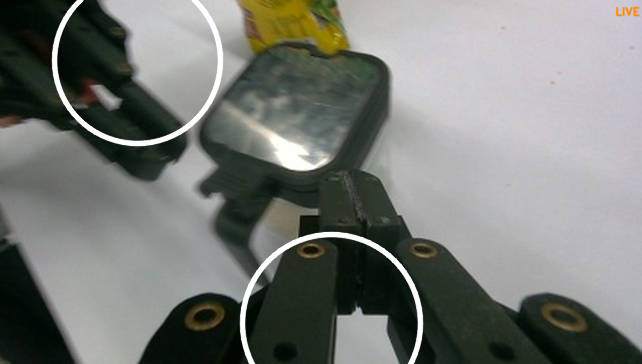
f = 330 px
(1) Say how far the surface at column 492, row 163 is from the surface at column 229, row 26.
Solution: 30.2 cm
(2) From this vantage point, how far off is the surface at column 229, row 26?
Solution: 35.8 cm
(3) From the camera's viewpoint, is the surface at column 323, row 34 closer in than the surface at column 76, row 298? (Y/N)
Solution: N
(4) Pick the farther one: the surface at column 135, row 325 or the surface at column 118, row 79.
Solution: the surface at column 135, row 325
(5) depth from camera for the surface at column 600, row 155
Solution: 19.7 cm
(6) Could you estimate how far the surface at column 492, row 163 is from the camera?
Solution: 20.9 cm
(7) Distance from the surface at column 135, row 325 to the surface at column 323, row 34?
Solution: 25.1 cm
